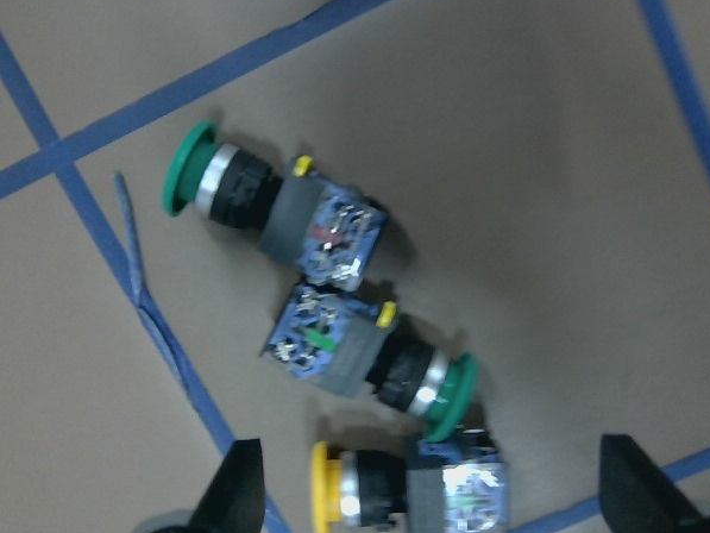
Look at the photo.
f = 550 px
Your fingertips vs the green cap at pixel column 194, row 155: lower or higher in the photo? Lower.
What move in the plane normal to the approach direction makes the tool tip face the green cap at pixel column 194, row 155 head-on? Left by 8.0 cm and up by 8.7 cm.
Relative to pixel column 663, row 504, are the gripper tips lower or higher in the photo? Higher.
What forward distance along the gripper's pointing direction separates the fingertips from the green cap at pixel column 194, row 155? 4.4 cm.
